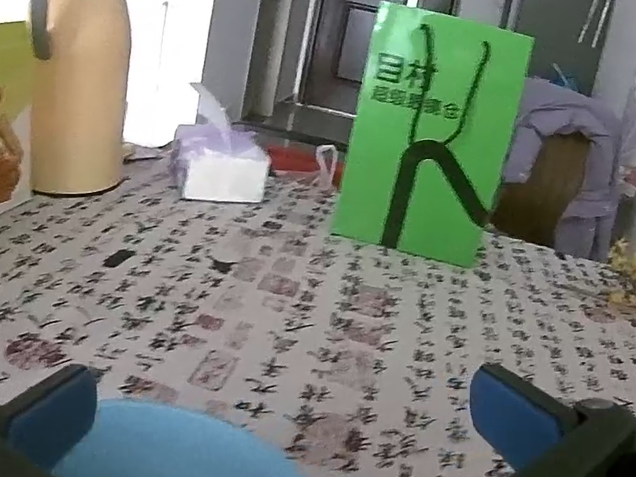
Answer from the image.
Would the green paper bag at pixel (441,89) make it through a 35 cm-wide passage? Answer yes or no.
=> yes
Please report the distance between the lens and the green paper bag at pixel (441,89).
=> 63.9 cm
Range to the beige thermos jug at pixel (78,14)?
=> 60.5 cm
